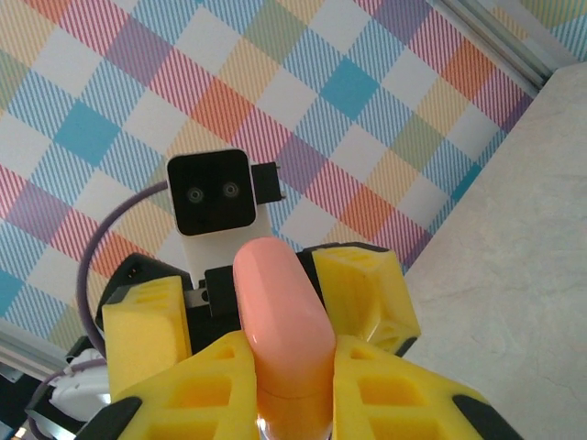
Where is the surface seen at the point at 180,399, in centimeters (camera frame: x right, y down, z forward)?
(-2.0, 3.3, 6.6)

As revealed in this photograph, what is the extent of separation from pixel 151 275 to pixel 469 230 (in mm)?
549

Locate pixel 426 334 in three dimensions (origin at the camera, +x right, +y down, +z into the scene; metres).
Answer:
(0.217, 0.178, 0.565)

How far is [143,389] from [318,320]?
0.039 metres

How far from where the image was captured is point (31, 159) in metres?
0.643

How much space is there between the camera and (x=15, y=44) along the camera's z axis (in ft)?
1.995

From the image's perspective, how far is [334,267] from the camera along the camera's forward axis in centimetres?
13.9

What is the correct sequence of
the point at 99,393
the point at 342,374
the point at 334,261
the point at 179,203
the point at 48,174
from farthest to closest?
the point at 48,174, the point at 99,393, the point at 179,203, the point at 334,261, the point at 342,374

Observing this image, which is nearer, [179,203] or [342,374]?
[342,374]

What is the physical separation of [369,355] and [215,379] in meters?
0.033

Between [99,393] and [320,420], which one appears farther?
[99,393]

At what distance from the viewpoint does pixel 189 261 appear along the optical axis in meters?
0.191

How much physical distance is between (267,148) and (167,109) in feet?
0.642

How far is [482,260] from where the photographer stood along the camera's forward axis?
0.553m

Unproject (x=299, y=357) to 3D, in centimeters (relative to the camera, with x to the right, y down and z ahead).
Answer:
(0.2, 2.9, 7.7)

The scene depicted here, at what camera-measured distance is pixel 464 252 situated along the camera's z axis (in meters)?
0.599

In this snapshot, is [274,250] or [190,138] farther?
[190,138]

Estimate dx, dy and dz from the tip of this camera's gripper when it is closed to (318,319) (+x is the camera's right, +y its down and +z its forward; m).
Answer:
(0.005, -0.012, -0.009)

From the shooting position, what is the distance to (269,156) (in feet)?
2.274

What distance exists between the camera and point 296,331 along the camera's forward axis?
0.262 ft

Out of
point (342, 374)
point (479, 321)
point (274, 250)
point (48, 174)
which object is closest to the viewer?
point (342, 374)

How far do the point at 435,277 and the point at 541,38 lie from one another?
475 millimetres

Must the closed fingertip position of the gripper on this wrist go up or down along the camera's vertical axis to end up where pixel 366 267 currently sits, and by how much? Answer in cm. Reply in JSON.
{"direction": "up", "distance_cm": 1.9}

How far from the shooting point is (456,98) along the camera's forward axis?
2.368 ft

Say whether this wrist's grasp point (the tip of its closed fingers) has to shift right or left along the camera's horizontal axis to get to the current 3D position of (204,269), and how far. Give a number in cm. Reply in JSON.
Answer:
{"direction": "left", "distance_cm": 4.7}

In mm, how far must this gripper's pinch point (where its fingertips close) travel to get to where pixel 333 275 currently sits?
51
